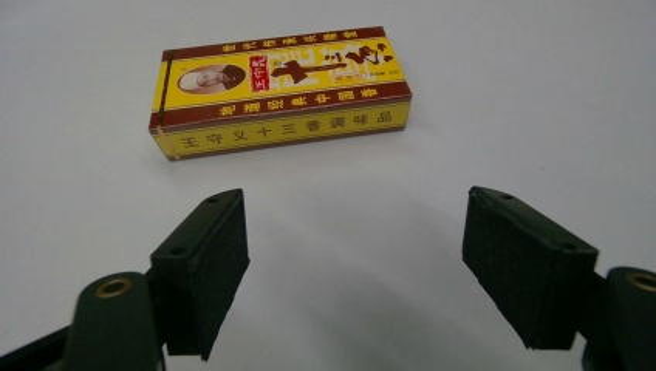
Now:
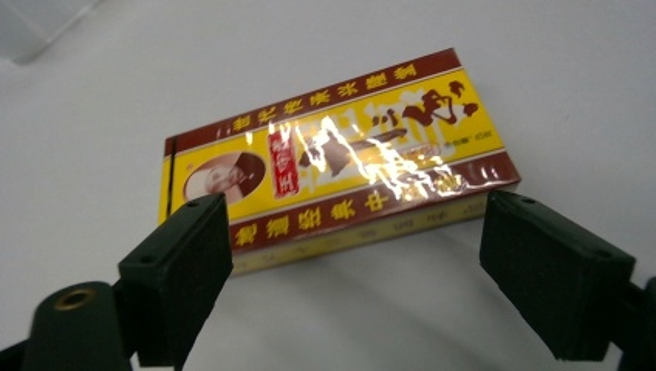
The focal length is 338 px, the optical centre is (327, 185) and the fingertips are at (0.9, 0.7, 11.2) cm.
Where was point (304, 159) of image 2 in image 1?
[274, 73]
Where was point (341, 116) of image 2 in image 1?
[303, 52]
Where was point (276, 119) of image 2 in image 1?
[256, 49]
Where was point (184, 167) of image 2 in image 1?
[179, 69]
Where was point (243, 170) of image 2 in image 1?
[228, 75]
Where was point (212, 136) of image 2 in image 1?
[204, 53]
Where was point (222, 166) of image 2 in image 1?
[210, 71]
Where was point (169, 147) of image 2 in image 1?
[166, 56]
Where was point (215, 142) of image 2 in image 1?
[206, 57]
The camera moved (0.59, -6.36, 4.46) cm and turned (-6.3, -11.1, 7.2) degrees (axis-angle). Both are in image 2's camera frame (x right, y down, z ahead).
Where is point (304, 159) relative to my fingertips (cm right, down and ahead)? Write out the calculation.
In image 1: (274, 73)
Lens distortion: small
Without the rotation = (274, 73) rotated by (6.3, 11.1, -7.2) degrees = (323, 36)
Parallax in y = 36 - 159 = -123 px
Pixels from centre = 36 - 185 = -149 px
Depth = (focal length * move down - pixels from centre * move ahead) / parallax = (338 * (-6.36) - (-149) * 4.46) / (-123) = (-2149.68 - (-664.54)) / (-123) = -1485.14 / (-123) = 12.1 cm
Right of the camera = (x - centre x) * depth / focal length = (304 - 327) * 12.1 / 338 = -0.8 cm
Down from the camera = (y - centre y) * depth / focal length = (159 - 185) * 12.1 / 338 = -0.9 cm
From the fingertips = (right, down, depth) - fingertips = (-0.8, -0.9, 12.1) - (0.9, 0.7, 11.2) = (-1.7, -1.6, 0.9) cm
Between the fingers? maybe
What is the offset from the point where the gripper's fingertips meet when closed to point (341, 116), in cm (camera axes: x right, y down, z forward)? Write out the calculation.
In image 1: (303, 52)
Lens distortion: small
Without the rotation = (303, 52) rotated by (6.3, 11.1, -7.2) degrees = (349, 7)
Parallax in y = 7 - 116 = -109 px
Pixels from centre = 7 - 185 = -178 px
Depth = (focal length * move down - pixels from centre * move ahead) / parallax = (338 * (-6.36) - (-178) * 4.46) / (-109) = (-2149.68 - (-793.88)) / (-109) = -1355.8 / (-109) = 12.4 cm
Right of the camera = (x - centre x) * depth / focal length = (341 - 327) * 12.4 / 338 = 0.5 cm
Down from the camera = (y - centre y) * depth / focal length = (116 - 185) * 12.4 / 338 = -2.5 cm
From the fingertips = (right, down, depth) - fingertips = (0.5, -2.5, 12.4) - (0.9, 0.7, 11.2) = (-0.4, -3.2, 1.2) cm
Between the fingers? no
